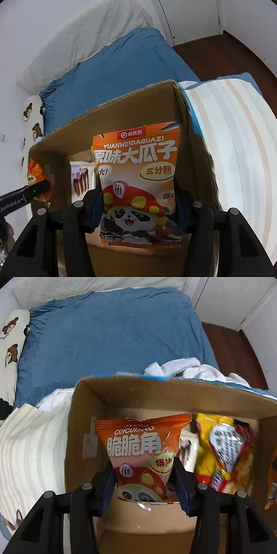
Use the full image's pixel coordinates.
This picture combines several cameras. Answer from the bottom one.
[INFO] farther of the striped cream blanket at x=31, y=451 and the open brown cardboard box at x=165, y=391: The striped cream blanket
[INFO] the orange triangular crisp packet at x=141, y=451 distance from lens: 4 inches
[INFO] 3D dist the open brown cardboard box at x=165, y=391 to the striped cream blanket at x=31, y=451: 10 inches
